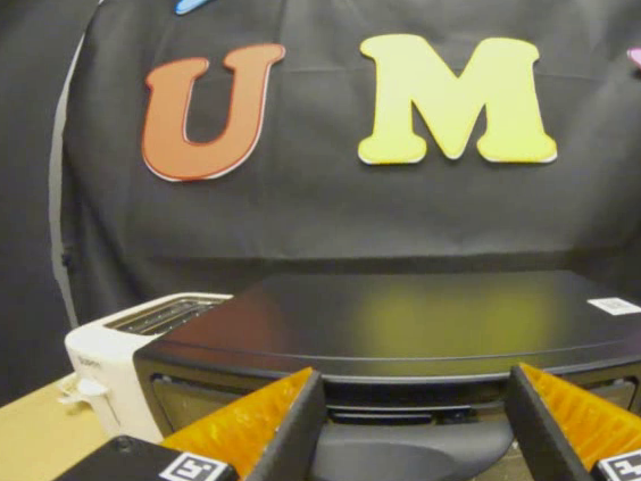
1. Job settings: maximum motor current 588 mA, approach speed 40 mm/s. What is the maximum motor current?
The maximum motor current is 588 mA.
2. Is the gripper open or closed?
It is open.
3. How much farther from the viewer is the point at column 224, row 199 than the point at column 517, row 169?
~4.4 inches.
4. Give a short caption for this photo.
A gripper reaches toward a black oven beside a white toaster, with colorful letters on a dark backdrop.
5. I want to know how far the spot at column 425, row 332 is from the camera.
~7.6 inches.
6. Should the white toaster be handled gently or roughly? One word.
Gently
